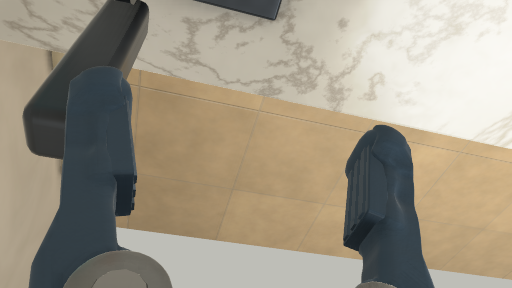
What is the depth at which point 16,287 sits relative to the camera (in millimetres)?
1415

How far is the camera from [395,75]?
479 millimetres

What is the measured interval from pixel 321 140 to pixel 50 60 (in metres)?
1.135

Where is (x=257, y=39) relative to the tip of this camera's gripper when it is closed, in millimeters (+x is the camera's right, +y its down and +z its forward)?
(4, -117, 319)

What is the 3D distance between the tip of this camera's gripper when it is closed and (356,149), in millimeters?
37

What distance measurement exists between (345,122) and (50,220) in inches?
54.65

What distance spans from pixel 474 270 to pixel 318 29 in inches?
104.64

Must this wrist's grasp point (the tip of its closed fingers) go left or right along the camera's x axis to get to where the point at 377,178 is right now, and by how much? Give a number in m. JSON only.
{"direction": "right", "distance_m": 0.037}

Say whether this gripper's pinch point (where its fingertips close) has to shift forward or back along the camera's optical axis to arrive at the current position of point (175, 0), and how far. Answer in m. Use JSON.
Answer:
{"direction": "forward", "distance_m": 0.286}

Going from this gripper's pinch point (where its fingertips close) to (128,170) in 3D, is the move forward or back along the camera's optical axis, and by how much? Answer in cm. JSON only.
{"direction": "back", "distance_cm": 3.9}

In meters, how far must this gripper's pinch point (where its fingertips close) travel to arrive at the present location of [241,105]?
1.456

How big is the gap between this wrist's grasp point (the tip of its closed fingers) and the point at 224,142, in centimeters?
158.1

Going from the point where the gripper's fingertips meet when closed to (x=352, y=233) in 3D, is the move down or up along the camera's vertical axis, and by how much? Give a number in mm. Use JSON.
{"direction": "down", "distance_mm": 31}

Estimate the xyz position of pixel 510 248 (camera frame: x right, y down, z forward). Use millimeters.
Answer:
(1588, 652, 2329)

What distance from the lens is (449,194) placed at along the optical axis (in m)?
1.979

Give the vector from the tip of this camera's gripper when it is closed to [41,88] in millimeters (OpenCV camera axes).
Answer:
(-113, -23, 77)

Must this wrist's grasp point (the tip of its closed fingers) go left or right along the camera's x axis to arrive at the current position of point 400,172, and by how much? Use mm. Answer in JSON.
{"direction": "right", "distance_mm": 45}

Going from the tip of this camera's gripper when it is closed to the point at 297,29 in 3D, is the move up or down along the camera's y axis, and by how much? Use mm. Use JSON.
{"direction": "up", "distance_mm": 127}

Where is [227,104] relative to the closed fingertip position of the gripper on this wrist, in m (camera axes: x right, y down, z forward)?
(-0.117, -0.159, 1.441)

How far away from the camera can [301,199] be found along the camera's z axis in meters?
1.968
